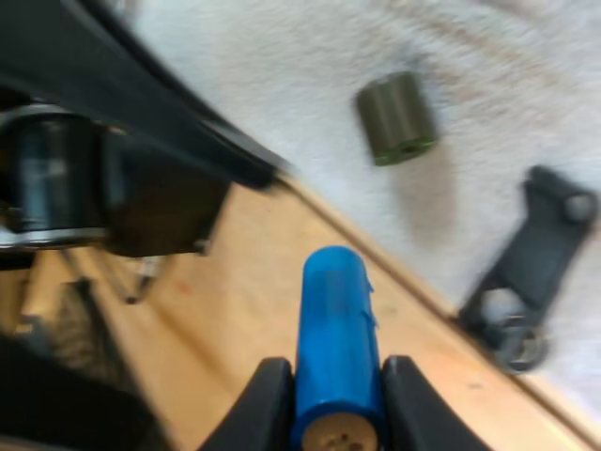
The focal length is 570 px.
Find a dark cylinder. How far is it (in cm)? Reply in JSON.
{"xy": [396, 116], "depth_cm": 31.5}
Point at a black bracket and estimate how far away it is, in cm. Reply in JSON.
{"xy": [531, 273], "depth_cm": 28.7}
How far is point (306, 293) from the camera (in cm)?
12.7
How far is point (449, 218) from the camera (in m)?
0.331
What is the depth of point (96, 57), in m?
0.108
